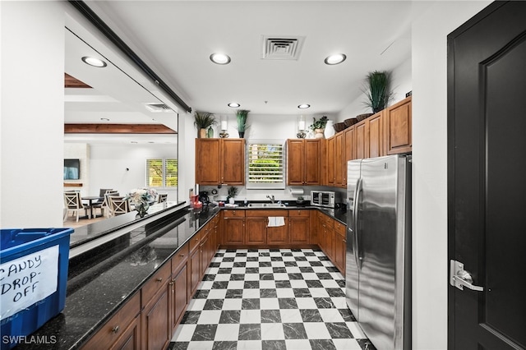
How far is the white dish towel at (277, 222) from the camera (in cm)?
446.9
